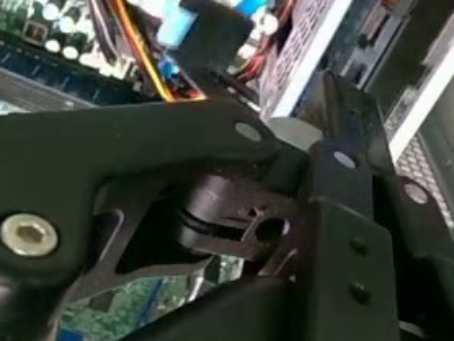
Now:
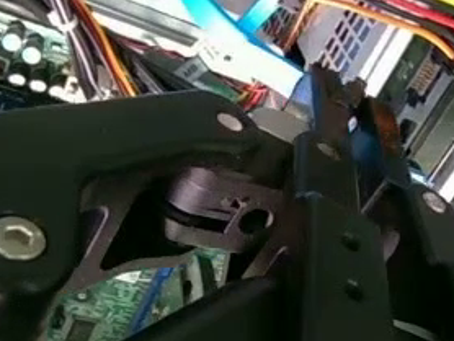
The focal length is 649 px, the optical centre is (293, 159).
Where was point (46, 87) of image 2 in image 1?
[77, 54]
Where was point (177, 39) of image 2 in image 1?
hidden
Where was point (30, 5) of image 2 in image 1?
out of view
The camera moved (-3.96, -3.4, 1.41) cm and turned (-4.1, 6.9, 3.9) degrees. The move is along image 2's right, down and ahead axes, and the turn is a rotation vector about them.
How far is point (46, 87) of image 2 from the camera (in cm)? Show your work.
Same point in image 1: (77, 54)
Lens distortion: small
Without the rotation = (77, 54) rotated by (4.1, -6.9, -3.9) degrees = (-27, 18)
Shift in x = -27 - 46 = -73 px
Pixels from centre = -27 - 293 = -320 px
Depth = (focal length · move right - pixels from centre · move ahead) / shift = (649 · (-3.96) - (-320) · 1.41) / (-73) = (-2570.04 - (-451.2)) / (-73) = -2118.84 / (-73) = 29.0 cm
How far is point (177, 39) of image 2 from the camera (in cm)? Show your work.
Same point in image 1: hidden, so can't triangulate
Estimated depth ≈ 31.4 cm
